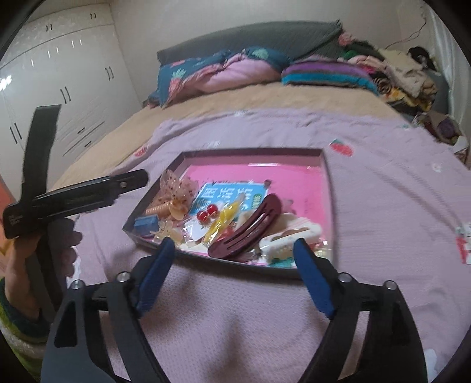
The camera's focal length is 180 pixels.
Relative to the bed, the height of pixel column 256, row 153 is 0.021 m.
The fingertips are 0.090 m off the bed.
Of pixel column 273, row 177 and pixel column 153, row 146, pixel column 273, row 177 is lower.
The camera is 0.202 m above the bed.
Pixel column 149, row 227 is 0.022 m above the bed.
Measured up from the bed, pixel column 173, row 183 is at 0.030 m.
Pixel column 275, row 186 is 0.000 m above the bed.
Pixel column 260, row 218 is 0.033 m above the bed.
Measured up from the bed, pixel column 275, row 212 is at 0.047 m.
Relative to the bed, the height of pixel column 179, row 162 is 0.022 m.
